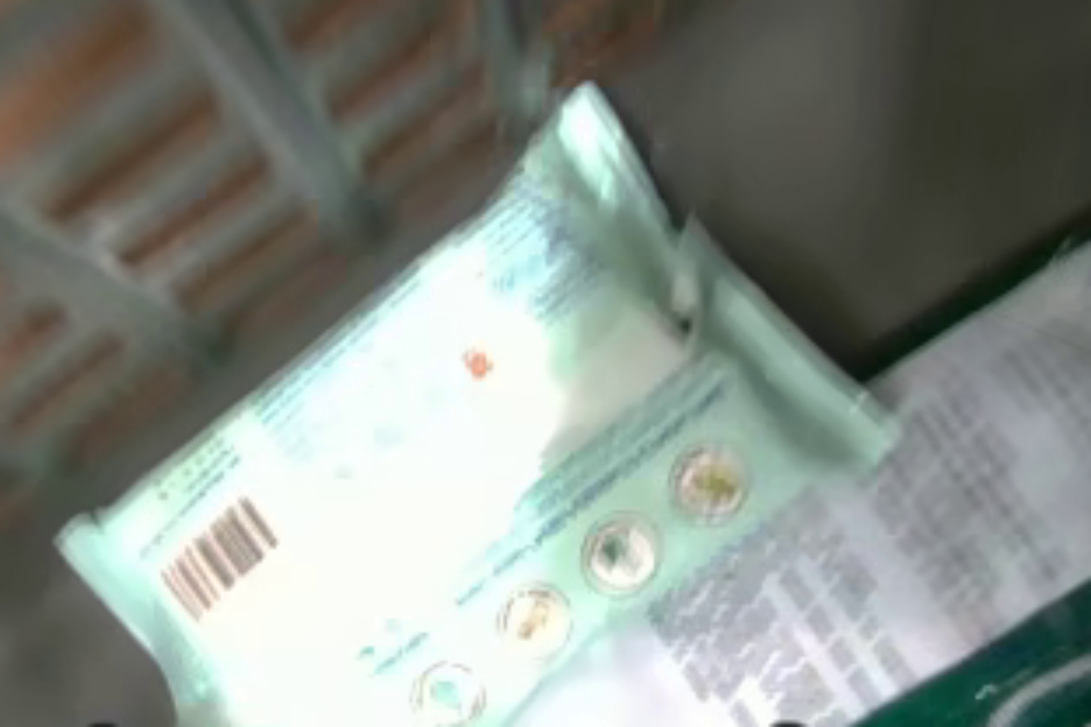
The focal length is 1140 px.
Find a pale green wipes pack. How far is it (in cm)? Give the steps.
Position in the image: (564, 410)
Opposite edges: (328, 335), (590, 640)
Size in pixels = sqrt((590 - 328)^2 + (640 - 335)^2) = 402 px
Real size ≈ 7.1 cm
Distance = focal length * real size / size in pixels = 1140 * 7.1 / 402 = 20.1 cm
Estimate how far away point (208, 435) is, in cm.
21.1
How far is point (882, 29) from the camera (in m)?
0.219
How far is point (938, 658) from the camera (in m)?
0.204
